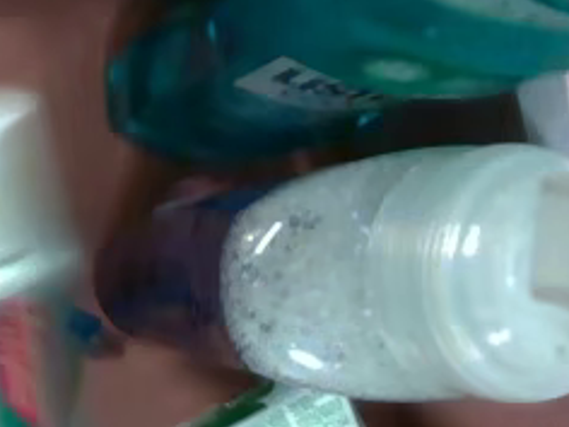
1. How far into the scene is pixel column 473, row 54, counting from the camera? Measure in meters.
0.134 m
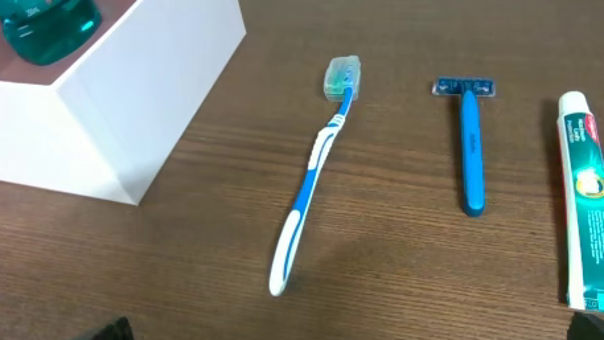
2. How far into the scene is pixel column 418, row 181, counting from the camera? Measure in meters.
0.261 m
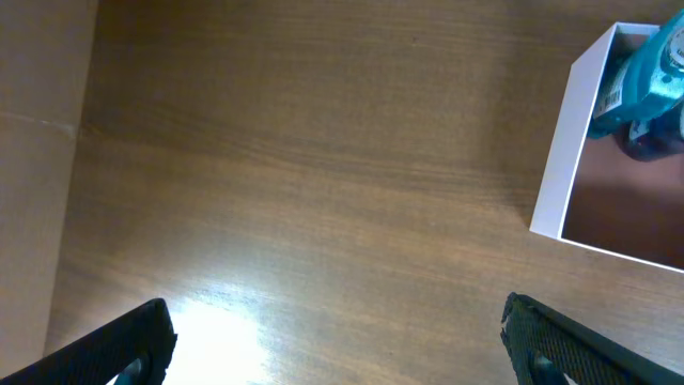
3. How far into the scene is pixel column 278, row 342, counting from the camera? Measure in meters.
0.467 m
